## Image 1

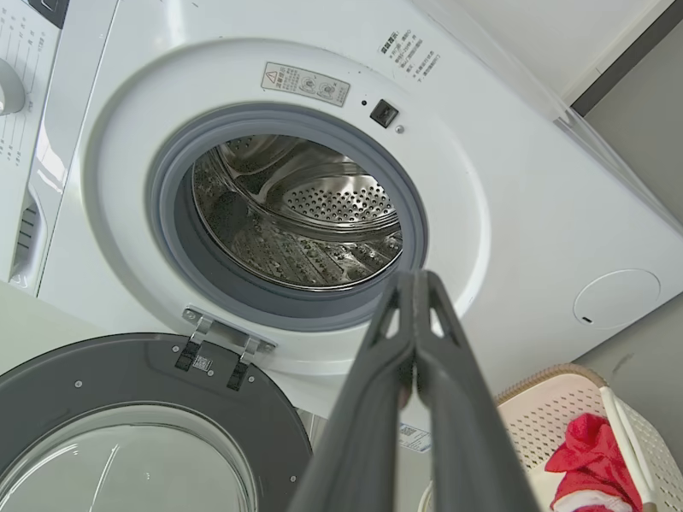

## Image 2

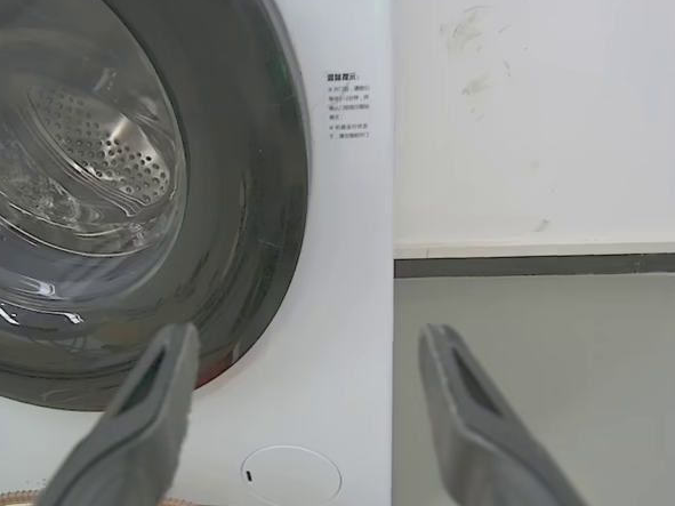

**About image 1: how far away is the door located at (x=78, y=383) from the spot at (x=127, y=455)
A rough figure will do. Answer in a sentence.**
That's roughly 0.11 meters.

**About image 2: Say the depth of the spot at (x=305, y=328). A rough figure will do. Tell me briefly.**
Roughly 0.52 meters from the viewpoint.

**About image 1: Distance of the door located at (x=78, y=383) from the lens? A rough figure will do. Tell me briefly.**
Around 0.56 meters.

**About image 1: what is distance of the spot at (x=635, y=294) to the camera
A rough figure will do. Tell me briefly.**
Maybe 0.51 meters.

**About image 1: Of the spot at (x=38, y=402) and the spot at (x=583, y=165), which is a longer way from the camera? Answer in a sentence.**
The spot at (x=38, y=402) is deeper.

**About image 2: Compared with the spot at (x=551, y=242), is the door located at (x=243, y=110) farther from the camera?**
No

